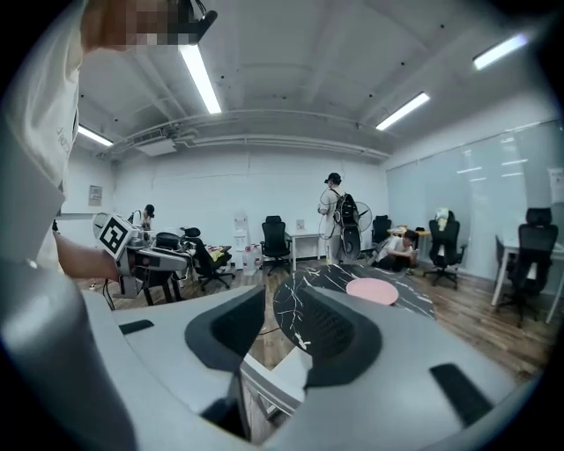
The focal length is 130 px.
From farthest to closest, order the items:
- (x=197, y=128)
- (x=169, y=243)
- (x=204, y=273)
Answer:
(x=197, y=128) > (x=204, y=273) > (x=169, y=243)

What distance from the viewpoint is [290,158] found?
118.49 inches

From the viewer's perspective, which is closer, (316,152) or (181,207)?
(181,207)

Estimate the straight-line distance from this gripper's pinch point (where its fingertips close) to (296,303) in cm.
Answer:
54.6

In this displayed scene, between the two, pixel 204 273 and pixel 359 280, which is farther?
pixel 204 273

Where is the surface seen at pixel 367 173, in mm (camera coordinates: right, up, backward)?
(2319, 1390, -3241)

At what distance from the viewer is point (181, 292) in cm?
160.6

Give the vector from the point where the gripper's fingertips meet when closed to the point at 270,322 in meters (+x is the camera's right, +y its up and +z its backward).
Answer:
(-0.142, -0.989, -1.094)

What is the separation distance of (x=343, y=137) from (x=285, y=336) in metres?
4.03

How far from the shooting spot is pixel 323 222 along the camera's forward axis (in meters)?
3.08

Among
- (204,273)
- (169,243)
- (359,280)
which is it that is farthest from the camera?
(204,273)

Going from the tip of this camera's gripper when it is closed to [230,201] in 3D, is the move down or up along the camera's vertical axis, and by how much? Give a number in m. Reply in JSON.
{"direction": "up", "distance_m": 0.533}

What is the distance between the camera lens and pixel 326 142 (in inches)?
100.82

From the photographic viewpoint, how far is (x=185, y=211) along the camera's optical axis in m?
2.64

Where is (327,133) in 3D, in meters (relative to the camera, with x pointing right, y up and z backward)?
(1.065, 2.224, -2.871)

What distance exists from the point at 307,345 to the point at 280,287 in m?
0.39

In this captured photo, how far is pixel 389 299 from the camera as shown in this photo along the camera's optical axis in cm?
43.1

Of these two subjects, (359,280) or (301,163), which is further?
(301,163)

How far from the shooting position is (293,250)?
99.37 inches

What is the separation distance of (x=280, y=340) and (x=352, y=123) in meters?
4.33

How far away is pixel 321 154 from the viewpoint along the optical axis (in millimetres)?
3110

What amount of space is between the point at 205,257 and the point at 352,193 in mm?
3437

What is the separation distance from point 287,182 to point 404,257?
2.73 metres

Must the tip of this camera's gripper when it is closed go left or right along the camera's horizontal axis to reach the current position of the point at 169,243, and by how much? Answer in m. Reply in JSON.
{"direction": "left", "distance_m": 1.237}

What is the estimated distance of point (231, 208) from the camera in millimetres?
2807

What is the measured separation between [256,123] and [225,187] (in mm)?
1664

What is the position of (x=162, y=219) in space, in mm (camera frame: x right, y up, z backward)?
(-2906, 78, -2541)
